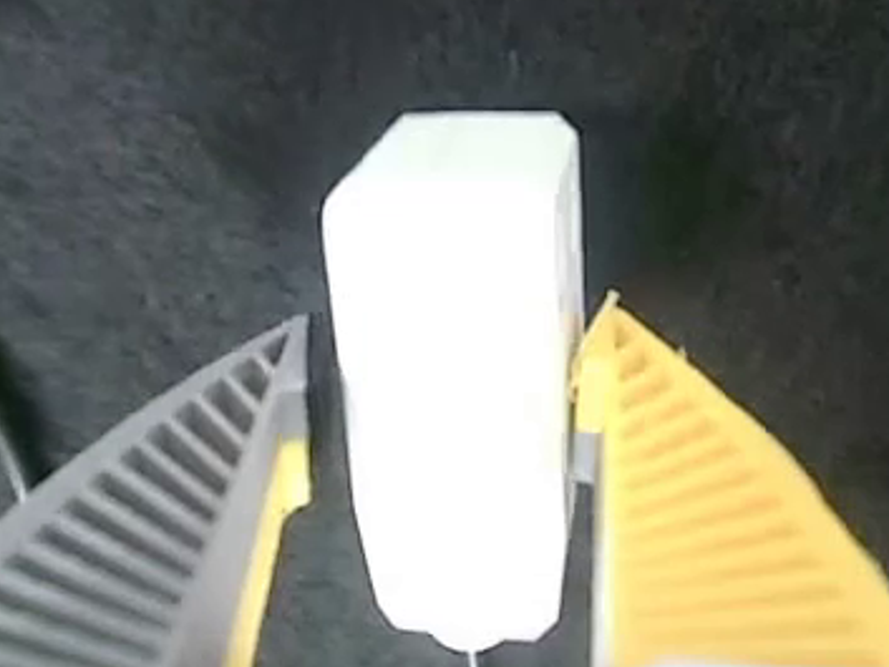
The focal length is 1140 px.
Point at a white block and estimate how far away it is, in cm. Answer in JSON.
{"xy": [457, 222], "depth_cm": 10.1}
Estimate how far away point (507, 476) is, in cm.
11.2
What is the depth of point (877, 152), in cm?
12.4
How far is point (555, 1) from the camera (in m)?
0.122
